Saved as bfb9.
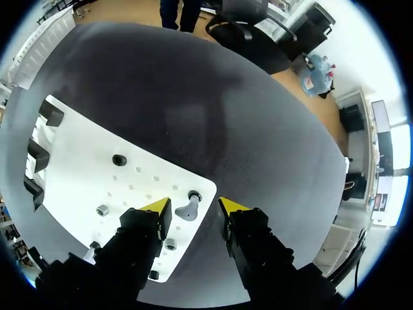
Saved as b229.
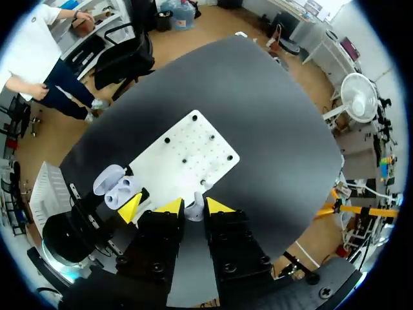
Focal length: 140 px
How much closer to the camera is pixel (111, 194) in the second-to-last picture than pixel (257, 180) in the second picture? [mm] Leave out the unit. 186
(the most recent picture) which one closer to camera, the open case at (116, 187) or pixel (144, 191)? open case at (116, 187)
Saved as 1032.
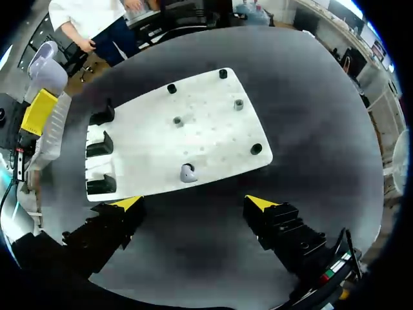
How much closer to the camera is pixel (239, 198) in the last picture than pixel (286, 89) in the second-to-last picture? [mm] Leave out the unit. 201
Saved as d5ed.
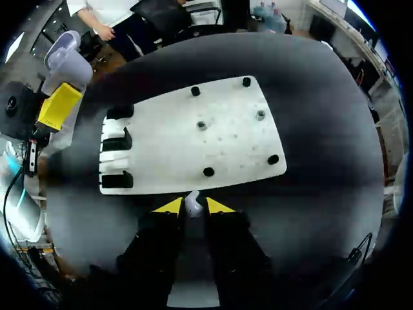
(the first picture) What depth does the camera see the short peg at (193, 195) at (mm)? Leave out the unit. 122
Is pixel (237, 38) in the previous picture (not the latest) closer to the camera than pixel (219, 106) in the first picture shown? no
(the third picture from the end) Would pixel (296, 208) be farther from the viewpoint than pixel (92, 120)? no
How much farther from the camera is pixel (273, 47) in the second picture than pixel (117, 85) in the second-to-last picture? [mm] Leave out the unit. 942
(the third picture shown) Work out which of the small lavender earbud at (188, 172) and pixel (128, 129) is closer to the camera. small lavender earbud at (188, 172)
